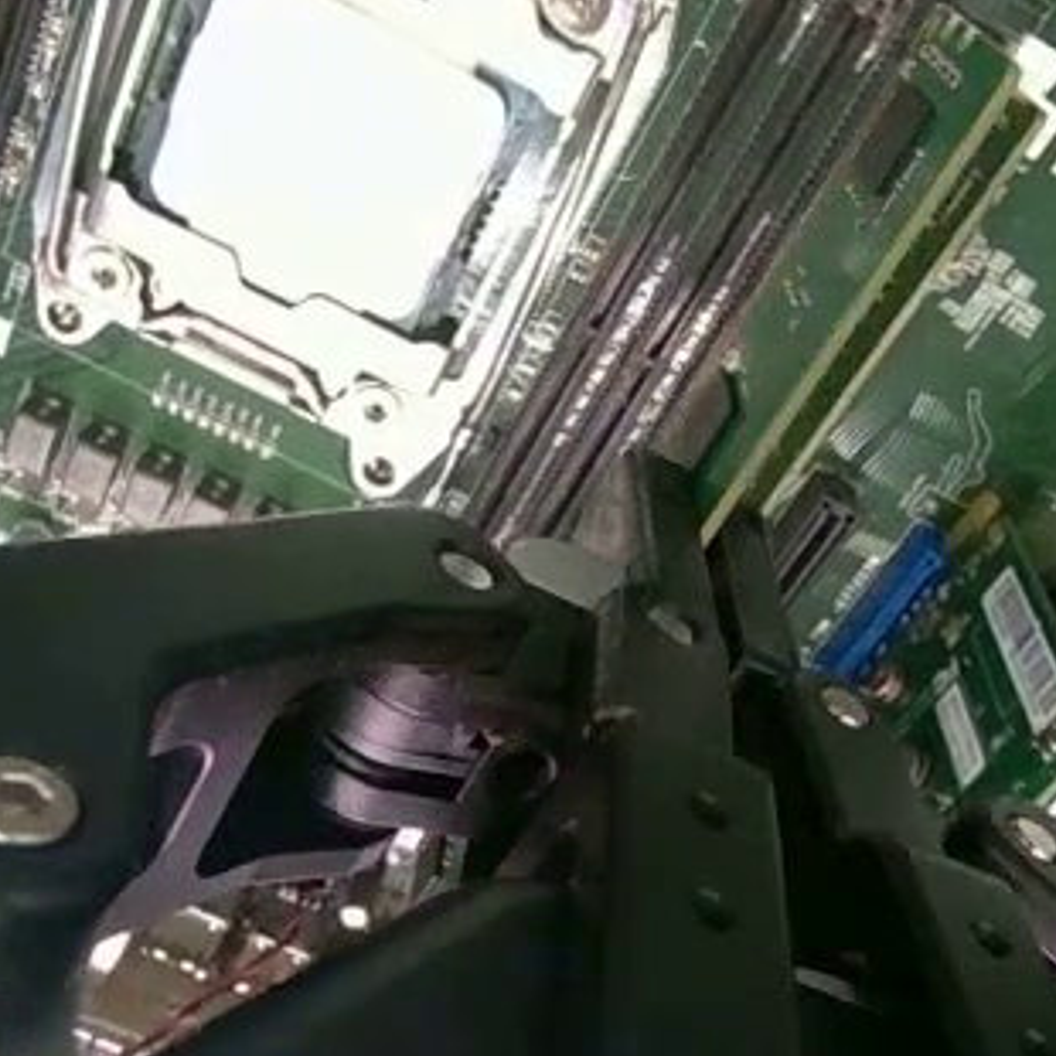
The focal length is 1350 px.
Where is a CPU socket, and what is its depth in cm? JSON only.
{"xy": [359, 83], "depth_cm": 18.8}
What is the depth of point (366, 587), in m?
0.105
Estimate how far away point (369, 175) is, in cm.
19.5
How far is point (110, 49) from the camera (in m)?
0.191
